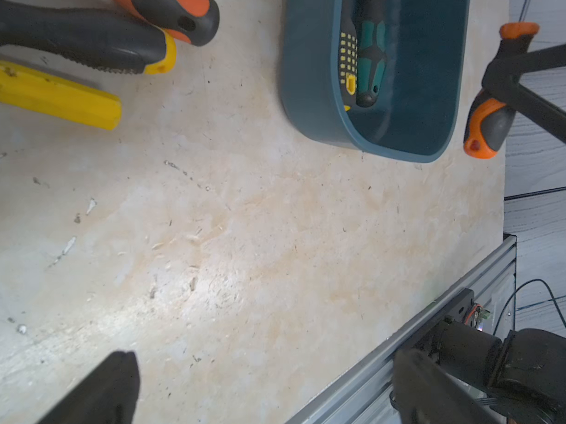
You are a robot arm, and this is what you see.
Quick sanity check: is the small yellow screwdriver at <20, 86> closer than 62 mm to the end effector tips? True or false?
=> false
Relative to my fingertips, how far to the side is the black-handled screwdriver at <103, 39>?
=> Compared with the fingertips, the black-handled screwdriver at <103, 39> sits off to the side by 70 mm to the left.
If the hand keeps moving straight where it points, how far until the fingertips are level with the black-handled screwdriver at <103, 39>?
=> The fingertips would draw level with the black-handled screwdriver at <103, 39> after a forward move of 94 mm.
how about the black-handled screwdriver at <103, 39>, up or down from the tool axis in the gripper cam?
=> Going by the hand-eye camera, the hand must shift toward the black-handled screwdriver at <103, 39> up.
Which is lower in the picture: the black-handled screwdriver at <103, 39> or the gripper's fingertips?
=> The gripper's fingertips are lower in the picture.
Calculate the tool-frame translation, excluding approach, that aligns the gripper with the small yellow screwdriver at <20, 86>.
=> To center the small yellow screwdriver at <20, 86> on the tool axis, the gripper moves 101 mm to the left and 62 mm up.
